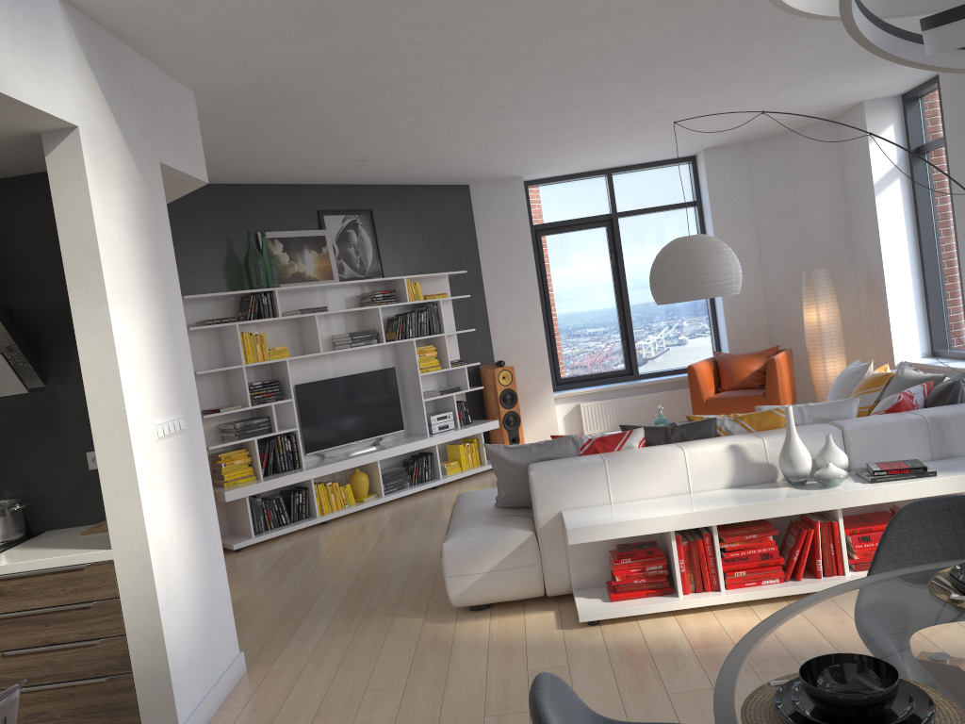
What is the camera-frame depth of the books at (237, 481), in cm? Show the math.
Opposite edges: (212, 485), (256, 479)
True span across the view ≈ 35.8 cm
Apparent span = √((256 − 212)² + (485 − 479)²) = 44 px
Focal length ≈ 840 px
Depth = focal length × true span ÷ apparent span = 840 × 35.8 ÷ 44 = 683.5 cm
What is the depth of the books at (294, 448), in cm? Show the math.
Opposite edges: (290, 432), (299, 468)
True span across the view ≈ 32.1 cm
Apparent span = √((299 − 290)² + (468 − 432)²) = 37 px
Depth = focal length × true span ÷ apparent span = 840 × 32.1 ÷ 37 = 728.8 cm
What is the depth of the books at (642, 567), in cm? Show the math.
Opposite edges: (611, 571), (667, 565)
True span across the view ≈ 28.0 cm
Apparent span = √((667 − 611)² + (571 − 565)²) = 56 px
Depth = focal length × true span ÷ apparent span = 840 × 28.0 ÷ 56 = 420.0 cm
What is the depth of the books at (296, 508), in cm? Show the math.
Opposite edges: (296, 493), (295, 521)
True span across the view ≈ 24.2 cm
Apparent span = √((296 − 295)² + (521 − 493)²) = 28 px
Depth = focal length × true span ÷ apparent span = 840 × 24.2 ÷ 28 = 726.0 cm
